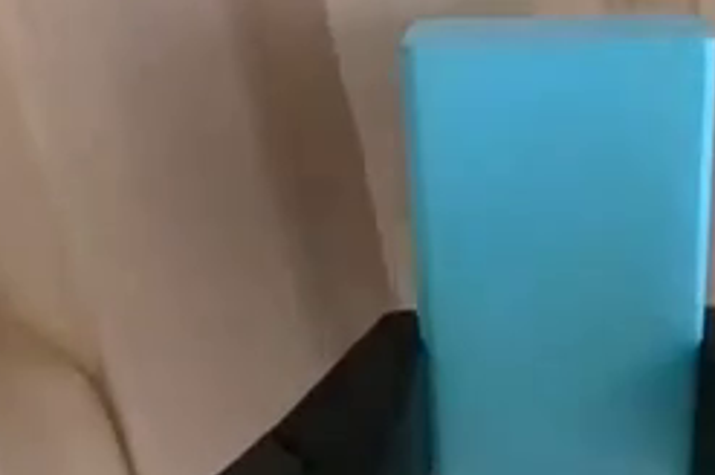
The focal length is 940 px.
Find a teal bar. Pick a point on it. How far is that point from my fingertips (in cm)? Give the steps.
Where the fingertips would meet: pixel (548, 351), depth: about 10.9 cm
Teal bar: pixel (560, 102), depth: about 8.5 cm
Ahead = object depth - fingertip depth = 8.5 - 10.9 = -2.4 cm
Right of the fingertips: about -0.1 cm
Down from the fingertips: about -2.6 cm
Total distance = sqrt(ahead^2 + right^2 + down^2) = sqrt((-2.4)^2 + (-0.1)^2 + (-2.6)^2) = 3.5 cm
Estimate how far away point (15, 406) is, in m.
0.142
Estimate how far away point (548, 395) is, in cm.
9.4
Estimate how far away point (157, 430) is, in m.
0.140
